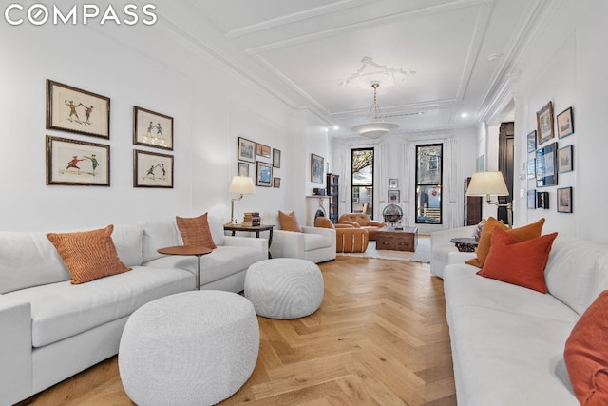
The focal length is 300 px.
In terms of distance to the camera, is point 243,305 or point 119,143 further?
point 119,143

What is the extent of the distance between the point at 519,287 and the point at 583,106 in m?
1.57

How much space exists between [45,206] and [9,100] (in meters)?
0.83

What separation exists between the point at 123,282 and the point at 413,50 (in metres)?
4.22

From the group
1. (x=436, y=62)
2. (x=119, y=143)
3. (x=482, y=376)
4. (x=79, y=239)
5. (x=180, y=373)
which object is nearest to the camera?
(x=482, y=376)

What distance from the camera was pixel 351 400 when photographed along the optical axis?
1.59 metres

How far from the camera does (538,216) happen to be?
11.2 ft

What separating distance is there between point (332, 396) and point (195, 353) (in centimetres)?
76

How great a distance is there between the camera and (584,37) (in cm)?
238

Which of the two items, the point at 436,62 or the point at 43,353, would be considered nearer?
the point at 43,353

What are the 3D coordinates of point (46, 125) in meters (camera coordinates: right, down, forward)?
(-2.09, -0.62, 2.46)

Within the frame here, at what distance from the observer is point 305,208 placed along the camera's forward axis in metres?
6.56

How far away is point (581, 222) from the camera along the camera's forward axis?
244 centimetres

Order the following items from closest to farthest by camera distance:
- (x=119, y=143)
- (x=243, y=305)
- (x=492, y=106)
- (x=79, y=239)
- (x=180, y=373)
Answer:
(x=180, y=373) < (x=243, y=305) < (x=79, y=239) < (x=119, y=143) < (x=492, y=106)

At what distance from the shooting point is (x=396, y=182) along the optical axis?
30.0 feet

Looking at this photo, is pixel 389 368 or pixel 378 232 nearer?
pixel 389 368

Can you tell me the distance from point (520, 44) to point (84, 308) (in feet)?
16.8

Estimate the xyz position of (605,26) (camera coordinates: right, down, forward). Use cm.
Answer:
(208, -122, 210)

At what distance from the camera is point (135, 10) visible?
3074 mm

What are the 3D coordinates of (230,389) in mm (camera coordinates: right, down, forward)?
(-384, 972, 1585)

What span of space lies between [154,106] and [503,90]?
5.18 m

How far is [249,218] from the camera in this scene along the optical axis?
172 inches

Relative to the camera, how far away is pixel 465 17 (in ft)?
10.8
